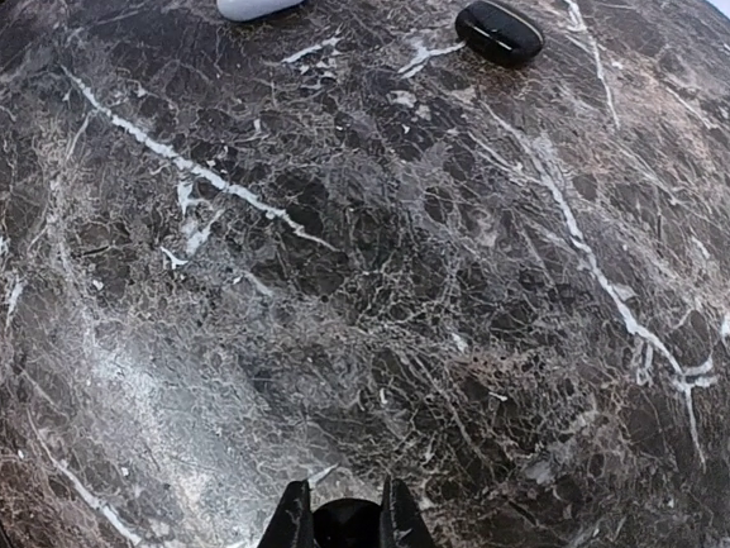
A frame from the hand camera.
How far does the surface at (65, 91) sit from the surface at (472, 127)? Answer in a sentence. They're about 285 mm apart.
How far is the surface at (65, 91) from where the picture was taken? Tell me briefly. Around 247 mm.
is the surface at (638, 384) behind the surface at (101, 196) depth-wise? No.
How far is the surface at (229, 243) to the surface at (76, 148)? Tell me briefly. 139 mm or so.
